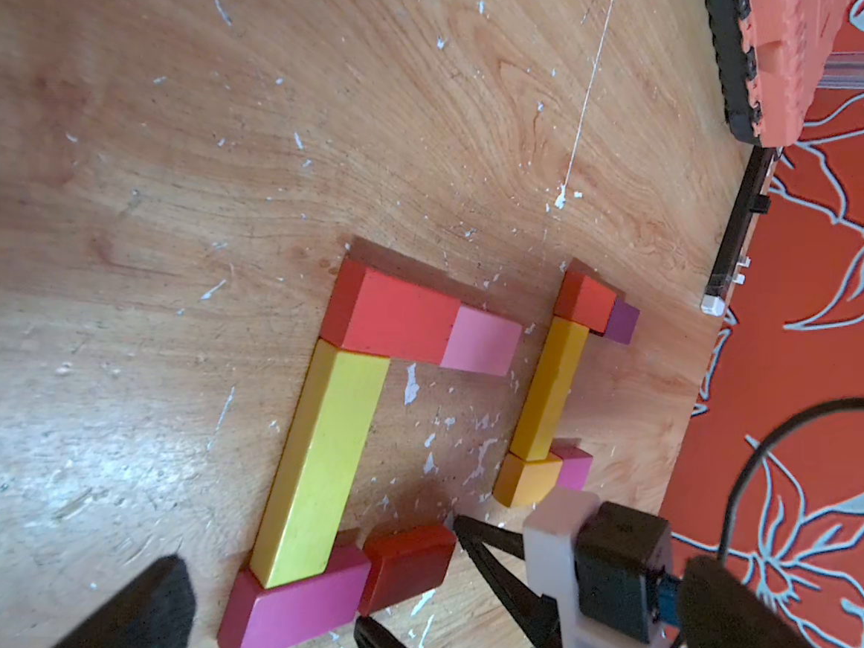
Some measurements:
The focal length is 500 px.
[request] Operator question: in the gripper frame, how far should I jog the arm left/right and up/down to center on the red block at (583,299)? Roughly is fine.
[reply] To center the red block at (583,299) on the tool axis, the gripper moves 10 centimeters to the right and 6 centimeters down.
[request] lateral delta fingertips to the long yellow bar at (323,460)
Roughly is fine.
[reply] For the long yellow bar at (323,460): 4 centimeters to the left.
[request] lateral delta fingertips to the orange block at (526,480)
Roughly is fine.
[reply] For the orange block at (526,480): 6 centimeters to the right.
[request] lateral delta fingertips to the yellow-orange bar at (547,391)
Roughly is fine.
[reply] For the yellow-orange bar at (547,391): 7 centimeters to the right.
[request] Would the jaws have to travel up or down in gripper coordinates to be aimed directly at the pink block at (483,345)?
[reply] In the end effector's frame, pointing straight at the pink block at (483,345) requires the gripper to move down.
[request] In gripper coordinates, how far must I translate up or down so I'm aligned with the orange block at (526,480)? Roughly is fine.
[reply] The TCP, moving up or down in the gripper's frame to center on the orange block at (526,480), needs to go 16 centimeters down.
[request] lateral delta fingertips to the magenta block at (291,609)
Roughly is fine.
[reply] For the magenta block at (291,609): 6 centimeters to the left.
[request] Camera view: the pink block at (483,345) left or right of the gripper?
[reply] For the pink block at (483,345), it's right.
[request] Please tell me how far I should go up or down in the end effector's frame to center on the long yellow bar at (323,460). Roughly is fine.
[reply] The gripper's vertical error to the long yellow bar at (323,460), expressed in its own frame, is 5 centimeters down.
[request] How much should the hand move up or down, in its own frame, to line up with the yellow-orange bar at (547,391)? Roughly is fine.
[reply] For the arm to point straight at the yellow-orange bar at (547,391), its up/down shift in the gripper's frame is 11 centimeters down.
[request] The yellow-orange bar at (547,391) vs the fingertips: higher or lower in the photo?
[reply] In the photo, the yellow-orange bar at (547,391) appears higher than the fingertips.
